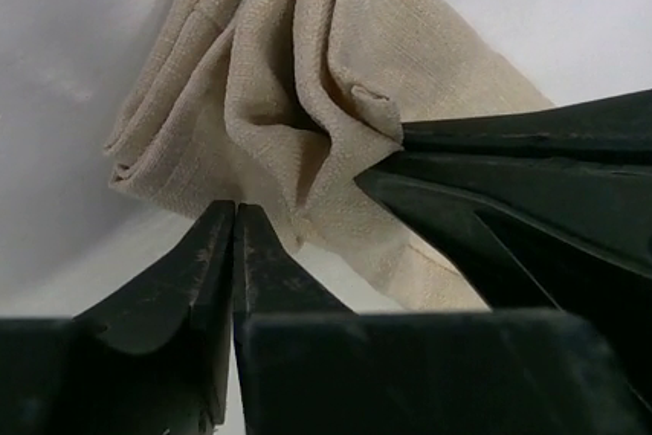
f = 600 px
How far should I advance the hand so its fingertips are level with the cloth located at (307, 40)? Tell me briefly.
0.6 inches ahead.

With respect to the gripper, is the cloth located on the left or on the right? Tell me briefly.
The cloth? right.

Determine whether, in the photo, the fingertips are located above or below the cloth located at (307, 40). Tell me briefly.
The fingertips appear below the cloth located at (307, 40) in the photo.

